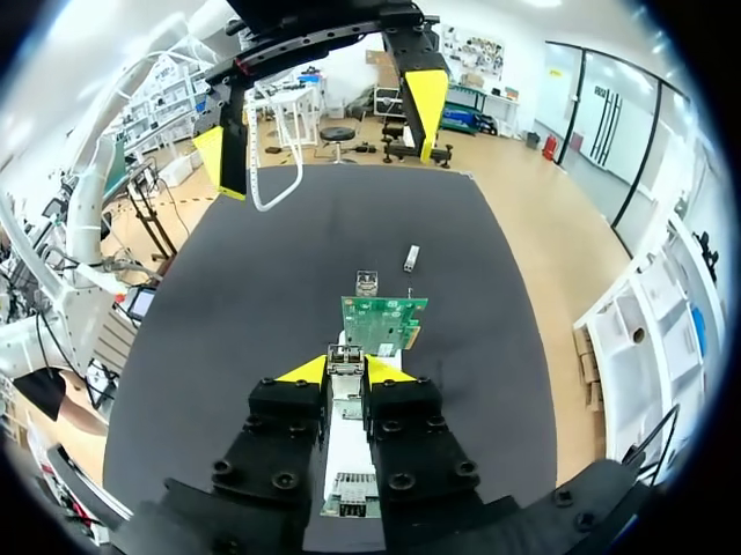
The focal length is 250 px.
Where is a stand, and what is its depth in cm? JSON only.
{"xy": [346, 445], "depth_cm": 22.2}
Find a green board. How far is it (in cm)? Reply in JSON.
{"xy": [383, 322], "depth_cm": 20.5}
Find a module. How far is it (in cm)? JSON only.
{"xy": [410, 258], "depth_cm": 39.4}
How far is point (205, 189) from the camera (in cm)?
210.5
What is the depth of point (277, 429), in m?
0.074
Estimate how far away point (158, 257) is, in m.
1.437
